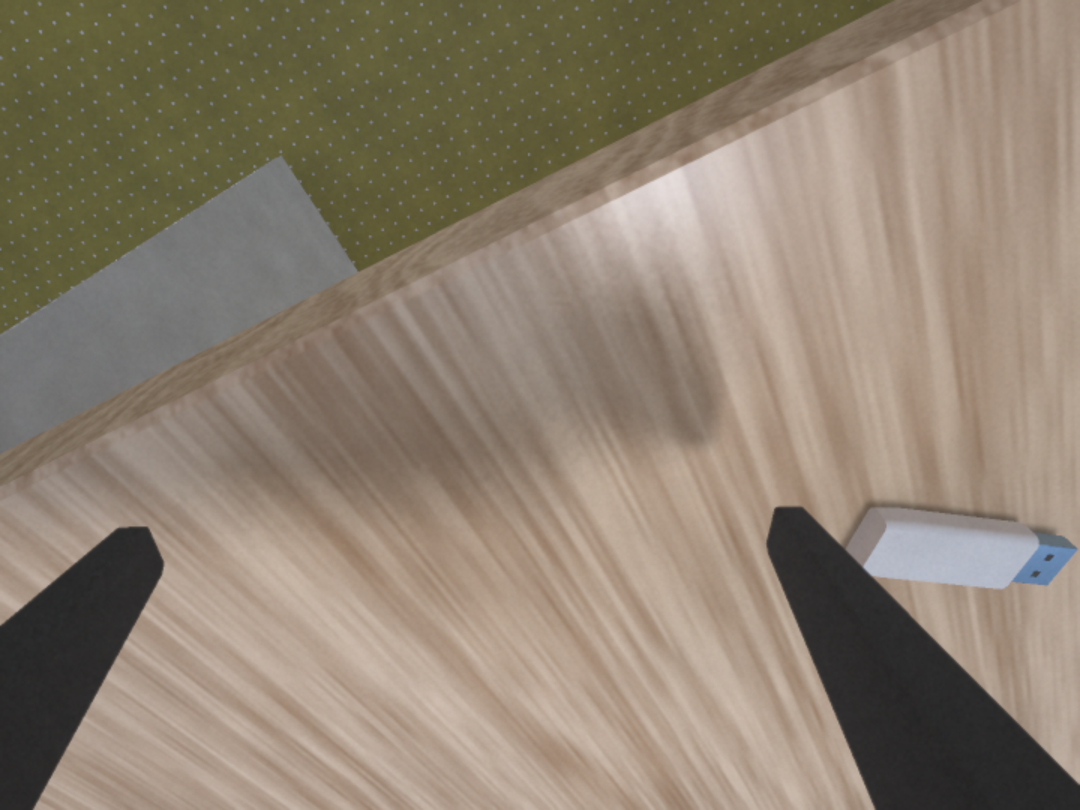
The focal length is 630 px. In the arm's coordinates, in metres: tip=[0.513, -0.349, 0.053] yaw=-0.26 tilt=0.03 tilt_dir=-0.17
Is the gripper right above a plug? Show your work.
Plug: pixel (956, 549)
Spot straight below the gripper: (471, 452)
Error right in the image: about 0.104 m
Error up in the image: about -0.027 m
Image right, in the arm's axes = (cos(yaw), sin(yaw)) = (cos(-0.26), sin(-0.26)) = (0.966, -0.257)
Image up, in the arm's axes = (-sin(yaw), cos(yaw)) = (0.257, 0.966)
Move = error right * image right + error up * image up = 0.104 * (0.966, -0.257) + (-0.027) * (0.257, 0.966) = (0.094, -0.053) m
Target = tip + move = (0.513, -0.349) + (0.094, -0.053) = (0.607, -0.402) m
Length of the move = sqrt(0.094^2 + (-0.053)^2) = 0.108 m
Lined up (within 0.02 m)? 0.108 >= 0.02, so no
